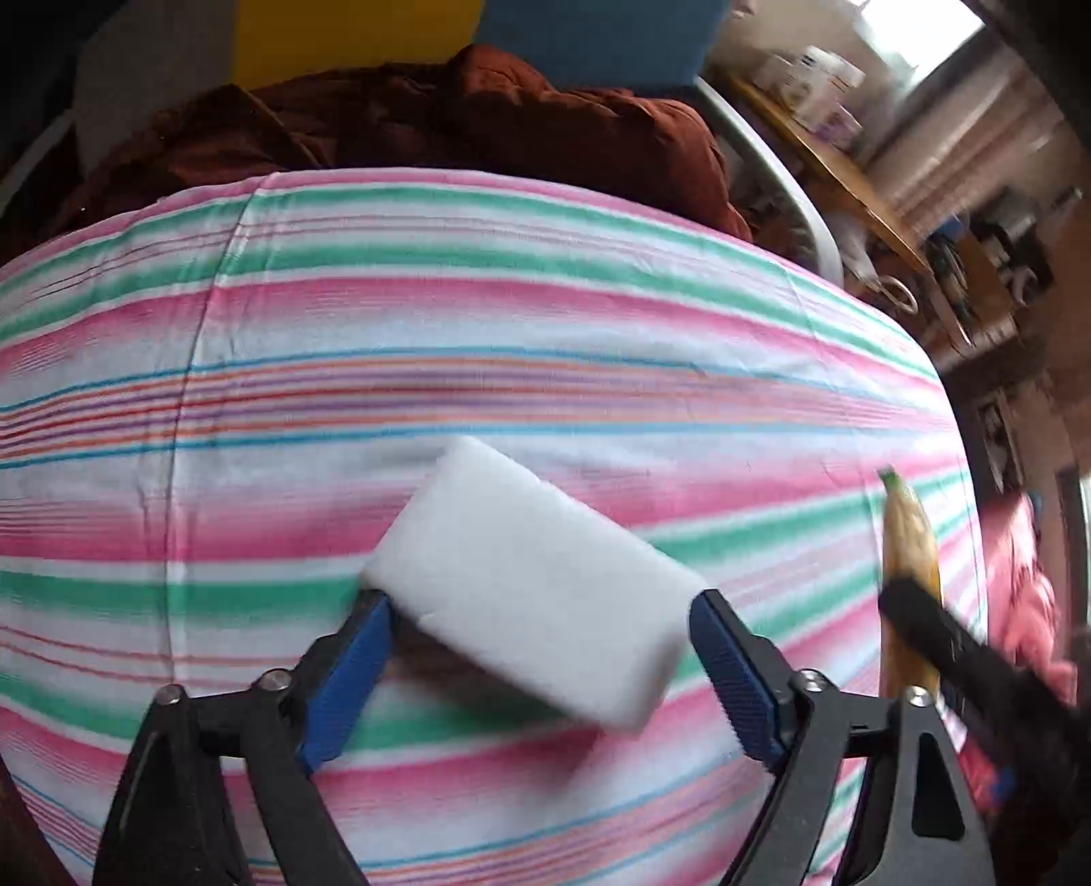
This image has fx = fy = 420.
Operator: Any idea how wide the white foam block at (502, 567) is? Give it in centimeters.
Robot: 5.7
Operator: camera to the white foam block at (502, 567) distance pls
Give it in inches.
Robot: 4.6
